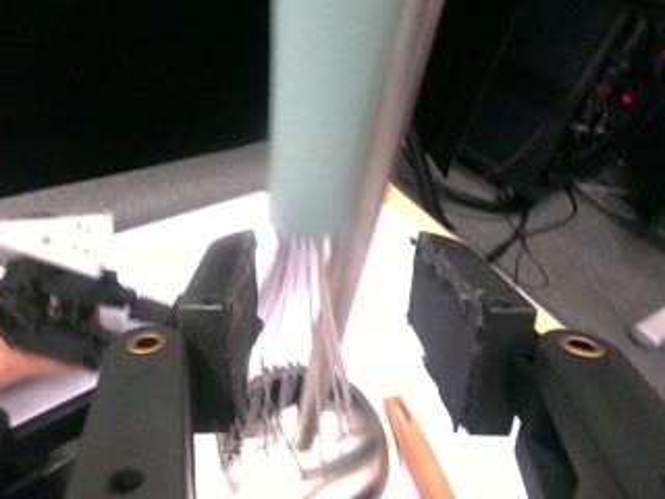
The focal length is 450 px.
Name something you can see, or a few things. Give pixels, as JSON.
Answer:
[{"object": "whisk wires", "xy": [291, 302]}]

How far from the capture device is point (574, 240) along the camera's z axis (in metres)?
1.66

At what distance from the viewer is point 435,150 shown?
5.178 feet

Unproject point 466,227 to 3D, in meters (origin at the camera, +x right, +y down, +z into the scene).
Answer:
(0.465, -0.077, 1.636)

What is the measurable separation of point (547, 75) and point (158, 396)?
5.260 feet

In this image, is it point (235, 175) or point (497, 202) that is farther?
point (497, 202)

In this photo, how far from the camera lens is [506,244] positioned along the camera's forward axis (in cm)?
158.2

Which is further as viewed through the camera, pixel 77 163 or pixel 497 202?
pixel 497 202

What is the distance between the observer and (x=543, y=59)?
55.30 inches

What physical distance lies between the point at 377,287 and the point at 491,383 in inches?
15.89

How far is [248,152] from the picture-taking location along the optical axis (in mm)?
1586

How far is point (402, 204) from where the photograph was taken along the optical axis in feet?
1.98

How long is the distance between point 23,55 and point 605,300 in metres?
1.73

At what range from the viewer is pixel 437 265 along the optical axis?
9.1 centimetres

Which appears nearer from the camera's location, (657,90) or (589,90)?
(589,90)

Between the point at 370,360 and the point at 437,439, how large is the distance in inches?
3.32

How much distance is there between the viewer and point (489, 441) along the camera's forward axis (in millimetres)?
379

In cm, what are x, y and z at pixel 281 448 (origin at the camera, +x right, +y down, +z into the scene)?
(-3.9, 15.1, 34.1)
